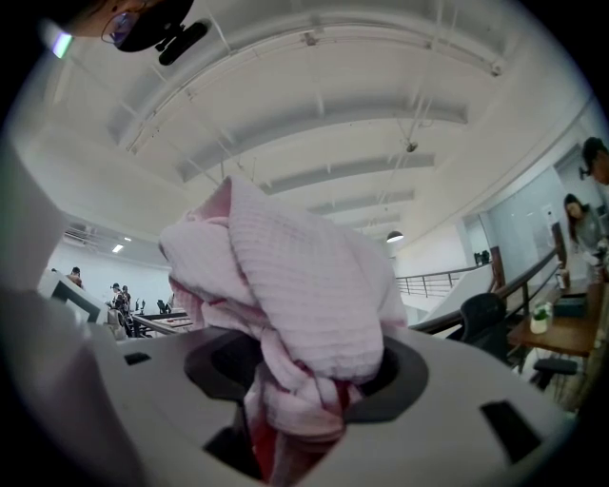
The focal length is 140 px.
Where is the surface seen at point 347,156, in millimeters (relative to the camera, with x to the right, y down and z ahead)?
(888, -1884, 2711)

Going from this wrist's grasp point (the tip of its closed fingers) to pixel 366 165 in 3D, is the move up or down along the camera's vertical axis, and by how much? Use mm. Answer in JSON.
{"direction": "up", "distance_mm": 1912}

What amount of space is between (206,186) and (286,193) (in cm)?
191.6

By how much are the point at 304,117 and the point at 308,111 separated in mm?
108

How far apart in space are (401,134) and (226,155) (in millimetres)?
3263

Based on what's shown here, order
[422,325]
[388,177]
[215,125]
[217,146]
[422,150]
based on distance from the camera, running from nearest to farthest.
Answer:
[422,325], [215,125], [217,146], [422,150], [388,177]

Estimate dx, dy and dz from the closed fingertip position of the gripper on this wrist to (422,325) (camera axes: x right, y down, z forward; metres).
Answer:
(0.653, 0.396, 0.492)

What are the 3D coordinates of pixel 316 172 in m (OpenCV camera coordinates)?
(0.241, -1.691, 3.144)

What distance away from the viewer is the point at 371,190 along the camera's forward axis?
12.680ft

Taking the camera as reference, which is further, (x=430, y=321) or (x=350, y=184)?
(x=350, y=184)

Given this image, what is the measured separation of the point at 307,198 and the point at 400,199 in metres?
2.98

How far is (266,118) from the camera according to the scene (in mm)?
1689

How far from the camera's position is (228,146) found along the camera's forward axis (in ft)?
6.57

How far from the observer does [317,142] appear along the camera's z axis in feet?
7.55

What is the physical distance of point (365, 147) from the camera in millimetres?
2487

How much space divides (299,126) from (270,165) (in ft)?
3.52

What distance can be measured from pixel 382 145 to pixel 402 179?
1.48 m

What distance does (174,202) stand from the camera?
2.10m

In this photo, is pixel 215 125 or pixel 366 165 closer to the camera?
pixel 215 125

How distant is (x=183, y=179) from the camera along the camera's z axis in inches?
86.18

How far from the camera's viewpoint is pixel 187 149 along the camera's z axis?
5.762 ft

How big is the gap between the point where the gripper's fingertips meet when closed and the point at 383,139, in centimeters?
337.5

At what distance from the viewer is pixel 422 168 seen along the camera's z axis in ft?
9.45

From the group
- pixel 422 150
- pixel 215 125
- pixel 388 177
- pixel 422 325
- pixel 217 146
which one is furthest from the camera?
pixel 388 177

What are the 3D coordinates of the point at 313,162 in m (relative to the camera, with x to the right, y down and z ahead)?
(0.158, -1.762, 2.806)

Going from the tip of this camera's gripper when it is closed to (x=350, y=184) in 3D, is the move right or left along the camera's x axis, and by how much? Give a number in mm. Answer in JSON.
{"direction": "right", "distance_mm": 1181}

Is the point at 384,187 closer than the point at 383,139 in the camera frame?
No
